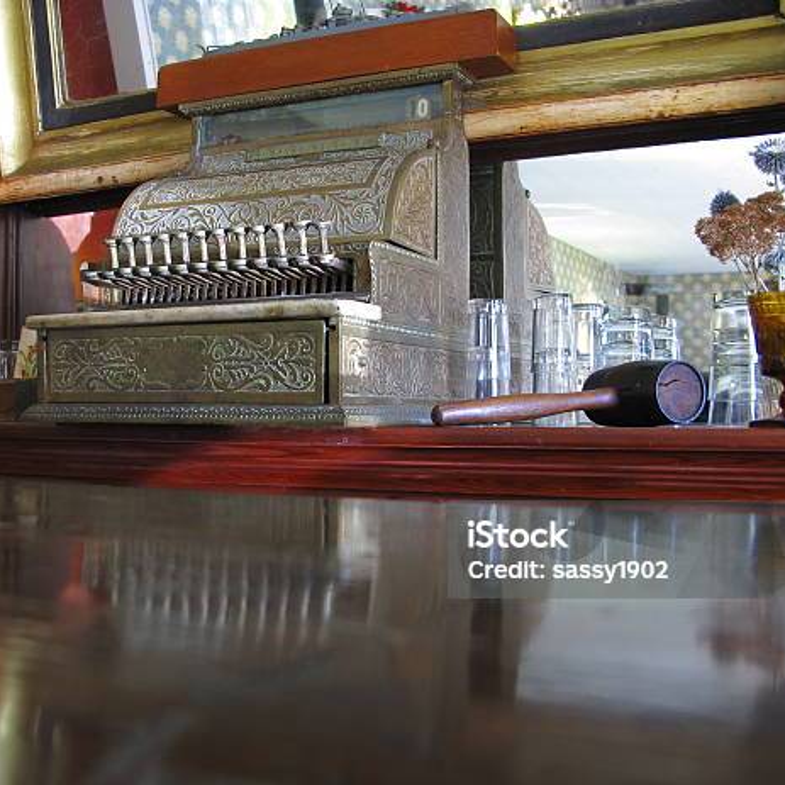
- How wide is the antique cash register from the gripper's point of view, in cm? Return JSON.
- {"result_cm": 51}
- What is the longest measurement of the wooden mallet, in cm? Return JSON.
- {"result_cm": 29}
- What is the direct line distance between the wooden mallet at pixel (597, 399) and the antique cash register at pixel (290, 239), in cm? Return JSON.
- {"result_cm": 45}
